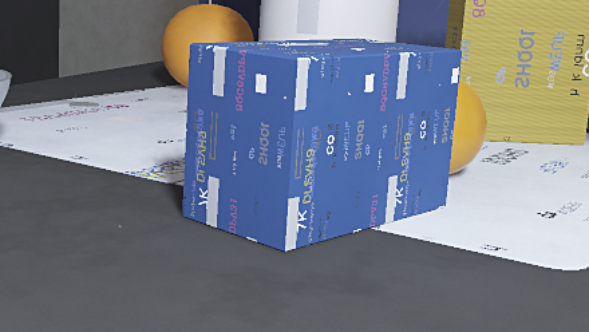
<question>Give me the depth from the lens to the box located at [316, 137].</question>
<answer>about 35 cm</answer>
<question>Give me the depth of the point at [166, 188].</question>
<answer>about 43 cm</answer>
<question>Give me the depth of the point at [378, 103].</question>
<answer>about 37 cm</answer>
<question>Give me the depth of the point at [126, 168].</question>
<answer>about 47 cm</answer>
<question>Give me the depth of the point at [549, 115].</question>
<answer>about 62 cm</answer>
